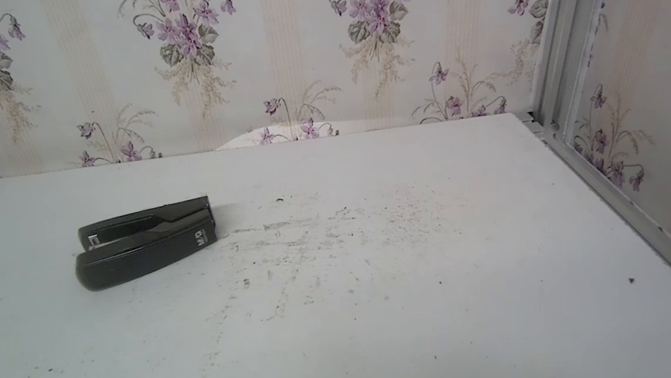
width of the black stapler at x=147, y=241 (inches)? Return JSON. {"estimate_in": 2.0}
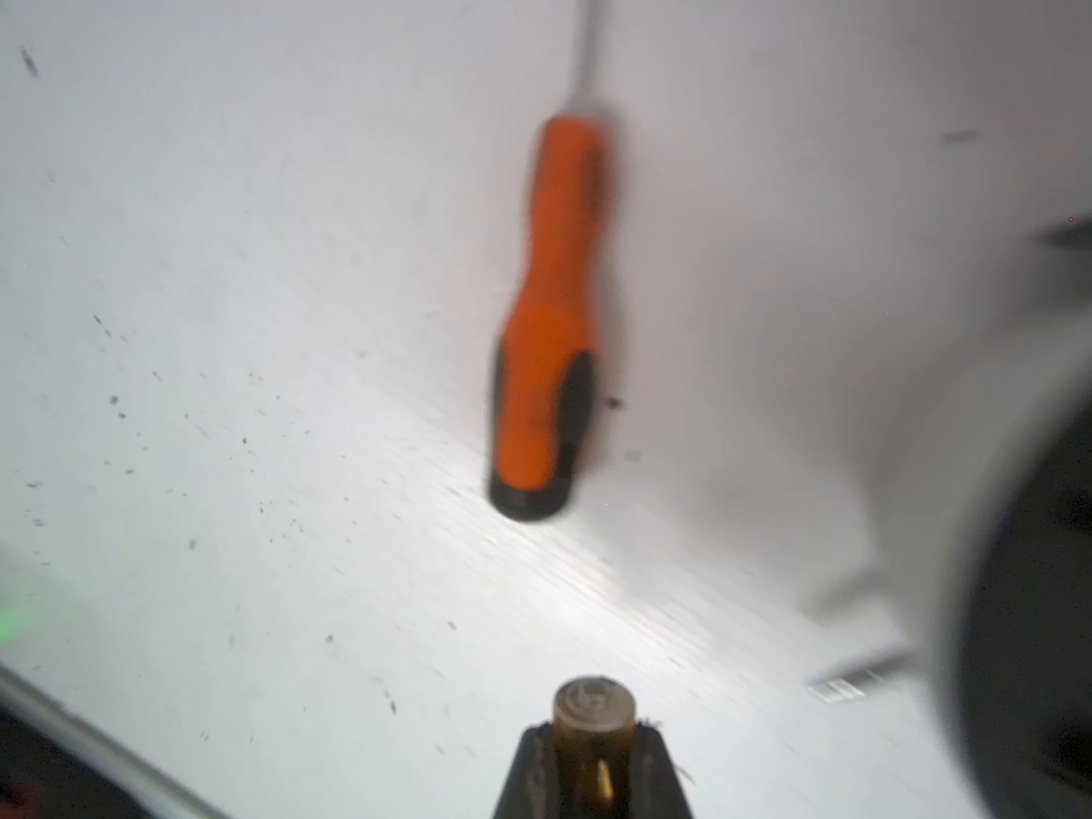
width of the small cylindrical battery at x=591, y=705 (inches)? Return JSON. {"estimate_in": 0.4}
